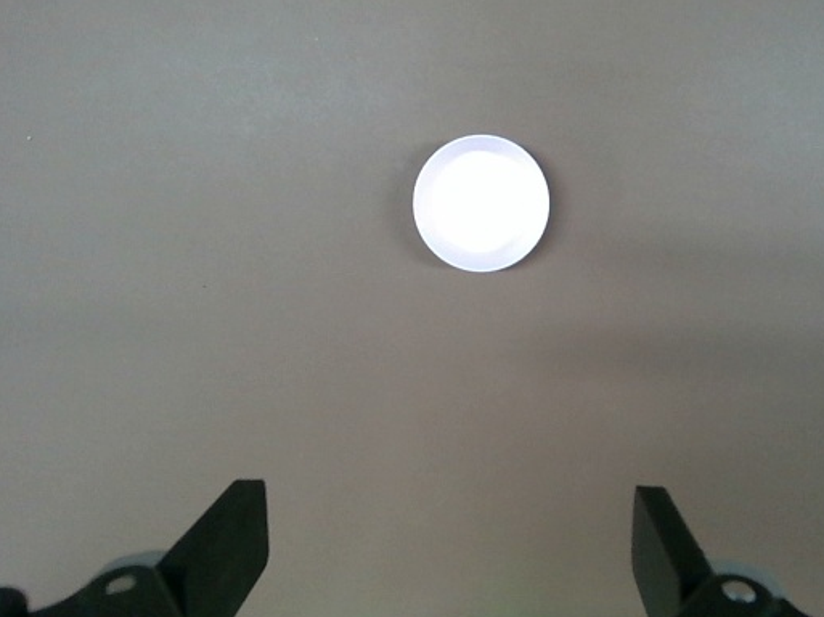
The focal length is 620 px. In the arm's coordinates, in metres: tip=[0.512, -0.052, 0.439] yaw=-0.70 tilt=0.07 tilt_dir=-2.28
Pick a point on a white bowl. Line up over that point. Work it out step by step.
White bowl: pixel (481, 204)
Spot straight below the gripper: (480, 276)
Gap right in the image ≈ 0.002 m
Gap up in the image ≈ 0.069 m
Image right, in the arm's axes = (cos(yaw), sin(yaw)) = (cos(-0.70), sin(-0.70)) = (0.765, -0.644)
Image up, in the arm's axes = (-sin(yaw), cos(yaw)) = (0.644, 0.765)
Move = gap right * image right + gap up * image up = 0.002 * (0.765, -0.644) + 0.069 * (0.644, 0.765) = (0.046, 0.051) m
Goal = tip + move = (0.512, -0.052) + (0.046, 0.051) = (0.558, -0.001) m
Length of the move = sqrt(0.046^2 + 0.051^2) = 0.069 m
Lined up before the move (within 0.02 m)? 0.069 >= 0.02, so no
